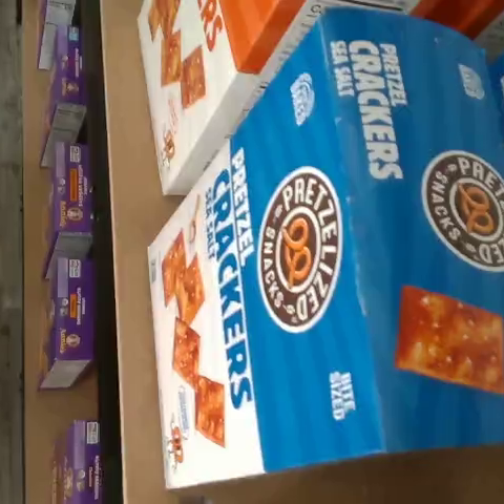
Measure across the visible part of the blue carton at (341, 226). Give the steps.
Physical size ≈ 13.9 cm
Edge pixels: (315, 25), (371, 453)
Size in pixels = √((371 − 315)² + (453 − 25)²) = 432 px
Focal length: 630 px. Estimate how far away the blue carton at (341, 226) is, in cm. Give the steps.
Distance = focal length × physical size / size in pixels = 630 × 13.9 / 432 = 20.3 cm
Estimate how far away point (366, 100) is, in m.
0.202
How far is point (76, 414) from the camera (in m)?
0.975
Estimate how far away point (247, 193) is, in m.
0.256
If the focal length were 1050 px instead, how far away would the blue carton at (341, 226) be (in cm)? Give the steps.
Distance = focal length × physical size / size in pixels = 1050 × 13.9 / 432 = 33.8 cm
